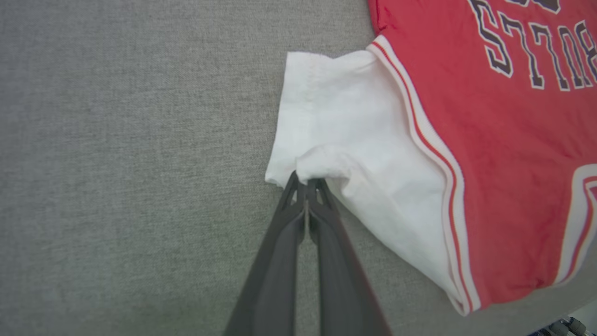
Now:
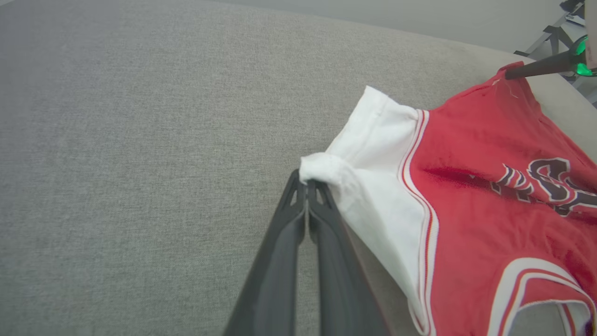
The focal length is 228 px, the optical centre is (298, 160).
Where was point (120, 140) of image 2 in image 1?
[52, 42]
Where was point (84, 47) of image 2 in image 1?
out of view
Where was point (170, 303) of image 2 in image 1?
[156, 257]
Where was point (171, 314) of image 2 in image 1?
[158, 270]
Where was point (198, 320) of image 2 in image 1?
[195, 274]
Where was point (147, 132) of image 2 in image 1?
[88, 28]
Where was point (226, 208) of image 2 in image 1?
[216, 132]
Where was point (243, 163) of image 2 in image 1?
[234, 67]
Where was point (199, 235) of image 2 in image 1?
[183, 170]
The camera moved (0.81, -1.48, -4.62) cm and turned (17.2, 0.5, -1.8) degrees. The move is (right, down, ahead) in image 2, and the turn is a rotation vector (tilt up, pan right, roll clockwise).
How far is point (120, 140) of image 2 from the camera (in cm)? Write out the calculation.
Match in image 1: (52, 42)
Lens distortion: too large to triangulate
Estimated depth ≈ 16.5 cm
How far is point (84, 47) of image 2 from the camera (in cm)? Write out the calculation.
Match in image 1: out of view, so can't triangulate
Estimated depth ≈ 20.8 cm
